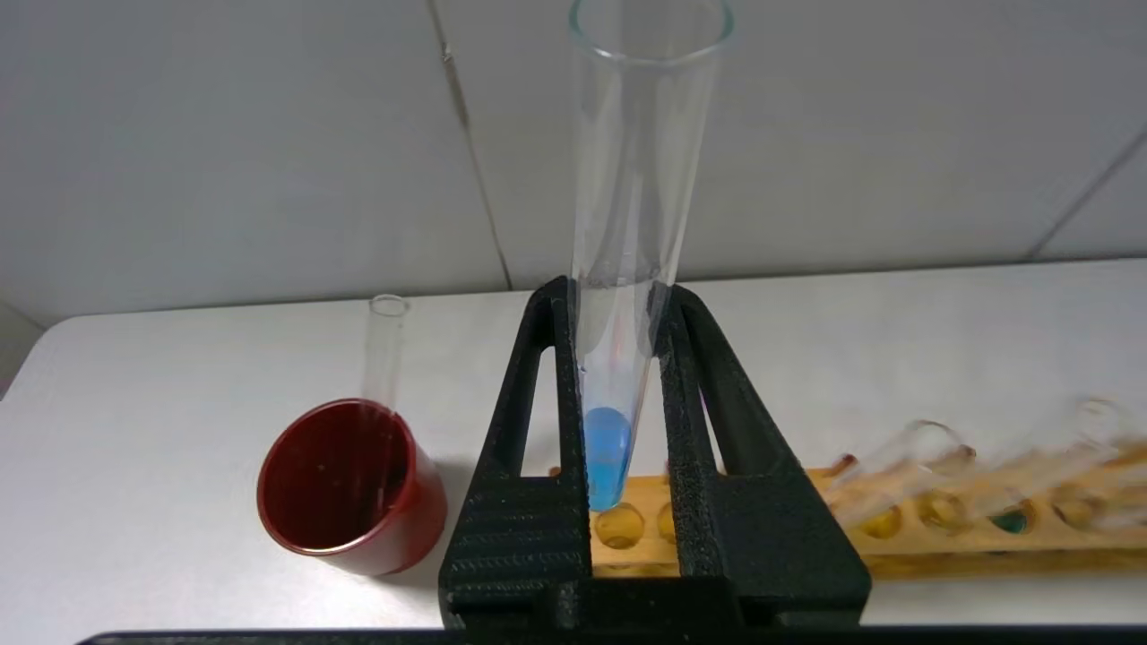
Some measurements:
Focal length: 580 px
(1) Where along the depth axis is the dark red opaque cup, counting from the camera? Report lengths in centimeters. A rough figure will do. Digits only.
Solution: 35
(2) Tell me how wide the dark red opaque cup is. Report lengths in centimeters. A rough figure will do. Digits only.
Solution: 10
